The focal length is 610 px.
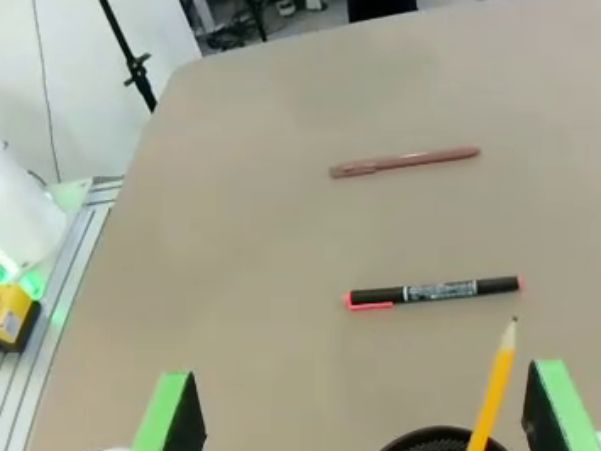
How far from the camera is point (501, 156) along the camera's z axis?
1.736 ft

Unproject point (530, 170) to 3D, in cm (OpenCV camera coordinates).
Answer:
(20.0, -4.7, 50.8)

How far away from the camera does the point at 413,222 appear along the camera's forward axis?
50.9 cm

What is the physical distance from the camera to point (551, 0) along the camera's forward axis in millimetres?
693

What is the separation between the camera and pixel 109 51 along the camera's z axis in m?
1.80

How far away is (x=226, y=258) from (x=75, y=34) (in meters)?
1.48

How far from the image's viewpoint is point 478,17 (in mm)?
708

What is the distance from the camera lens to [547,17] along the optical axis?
669mm

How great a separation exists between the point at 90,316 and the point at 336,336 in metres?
0.24

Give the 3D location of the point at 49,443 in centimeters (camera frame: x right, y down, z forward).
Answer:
(-20.8, 17.9, 45.8)

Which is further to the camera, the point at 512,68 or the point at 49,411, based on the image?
the point at 512,68

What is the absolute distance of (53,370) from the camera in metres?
0.51

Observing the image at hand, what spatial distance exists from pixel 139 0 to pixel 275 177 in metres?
1.44

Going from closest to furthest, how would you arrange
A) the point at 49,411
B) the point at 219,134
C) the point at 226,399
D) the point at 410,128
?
the point at 226,399
the point at 49,411
the point at 410,128
the point at 219,134

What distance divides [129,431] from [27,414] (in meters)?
0.30

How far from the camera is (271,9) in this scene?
9.865ft

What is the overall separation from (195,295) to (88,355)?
11.0 centimetres

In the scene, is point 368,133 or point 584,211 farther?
point 368,133

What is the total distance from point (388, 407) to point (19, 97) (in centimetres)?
179.8

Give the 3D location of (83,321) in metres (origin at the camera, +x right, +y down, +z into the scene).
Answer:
(-0.202, 0.089, 0.545)

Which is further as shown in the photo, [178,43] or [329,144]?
[178,43]

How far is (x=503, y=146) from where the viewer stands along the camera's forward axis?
0.54 m

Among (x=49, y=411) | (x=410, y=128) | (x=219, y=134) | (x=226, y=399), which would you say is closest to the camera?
(x=226, y=399)
